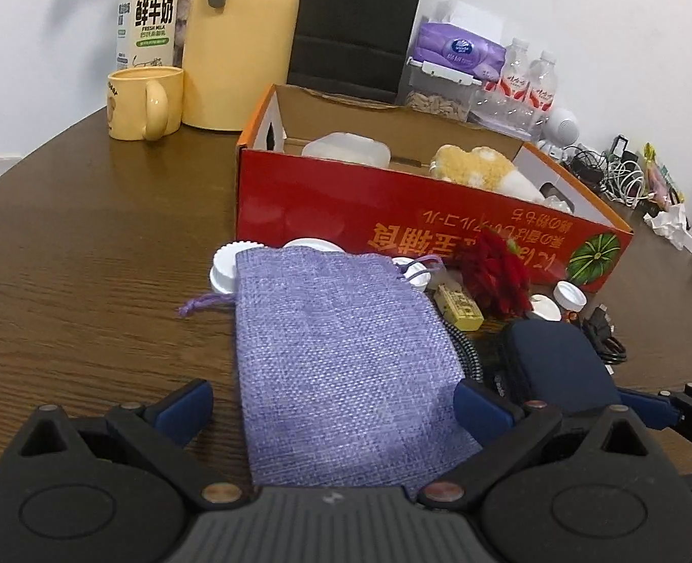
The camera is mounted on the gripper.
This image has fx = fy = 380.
(1) What's the camera depth reading for the red cardboard box at pixel x=387, y=213 in mm?
Solution: 234 millimetres
(2) In this picture, how far from the camera is the brown wooden table at pixel x=57, y=279 in mm?
Solution: 188 millimetres
(3) Which lies at a shorter distance from the camera: the fluffy yellow-and-white toy at pixel x=479, y=167 or the small yellow block at pixel x=459, y=304?
Solution: the small yellow block
(4) The surface at x=248, y=224 to the milk carton at pixel x=147, y=15, how far in mm?
Solution: 418 millimetres
(5) Estimate depth: the milk carton at pixel x=147, y=15. Report lengths in mm.
Solution: 374 millimetres
